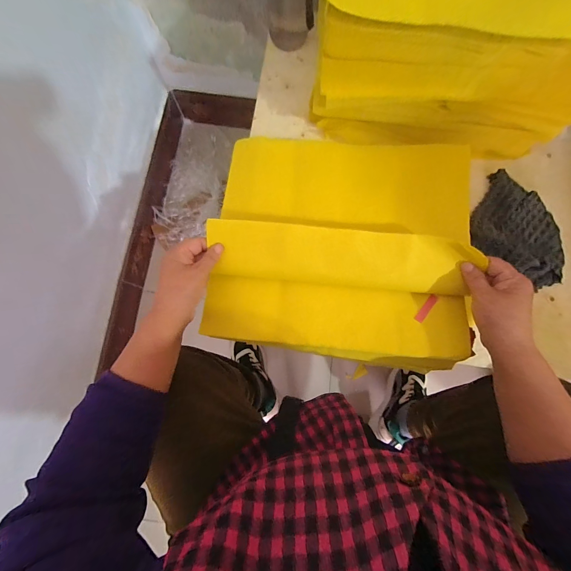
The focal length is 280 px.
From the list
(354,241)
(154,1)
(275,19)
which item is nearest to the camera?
(354,241)

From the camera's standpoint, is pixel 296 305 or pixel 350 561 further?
pixel 296 305

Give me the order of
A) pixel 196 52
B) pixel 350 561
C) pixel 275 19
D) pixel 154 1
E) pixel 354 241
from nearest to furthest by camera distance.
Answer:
pixel 350 561 < pixel 354 241 < pixel 275 19 < pixel 154 1 < pixel 196 52

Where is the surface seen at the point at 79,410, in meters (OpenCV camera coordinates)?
(-0.206, 0.124, 0.278)

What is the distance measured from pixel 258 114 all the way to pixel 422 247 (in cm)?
37.2

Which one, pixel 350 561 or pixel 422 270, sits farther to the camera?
pixel 422 270

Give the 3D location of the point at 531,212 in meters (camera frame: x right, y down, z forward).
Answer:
(0.386, -0.114, 0.439)

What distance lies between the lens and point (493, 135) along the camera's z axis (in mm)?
446

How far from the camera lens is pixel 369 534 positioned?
0.18 m

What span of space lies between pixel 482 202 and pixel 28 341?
0.83 m

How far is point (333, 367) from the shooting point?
819mm

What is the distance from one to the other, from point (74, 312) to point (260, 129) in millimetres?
546

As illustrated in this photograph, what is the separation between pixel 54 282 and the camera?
55.8 centimetres

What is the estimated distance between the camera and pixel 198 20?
2.237 ft

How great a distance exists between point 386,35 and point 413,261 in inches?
10.23

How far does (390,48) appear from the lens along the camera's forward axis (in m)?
0.33

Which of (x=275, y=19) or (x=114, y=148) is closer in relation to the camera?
(x=275, y=19)

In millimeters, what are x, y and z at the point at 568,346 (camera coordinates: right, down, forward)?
(431, 92, 425)

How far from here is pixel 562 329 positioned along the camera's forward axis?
16.84 inches

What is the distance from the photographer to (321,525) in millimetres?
197

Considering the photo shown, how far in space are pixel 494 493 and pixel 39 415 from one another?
0.75 m

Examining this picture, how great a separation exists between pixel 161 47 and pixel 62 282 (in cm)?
66.9

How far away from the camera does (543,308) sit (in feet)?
1.44
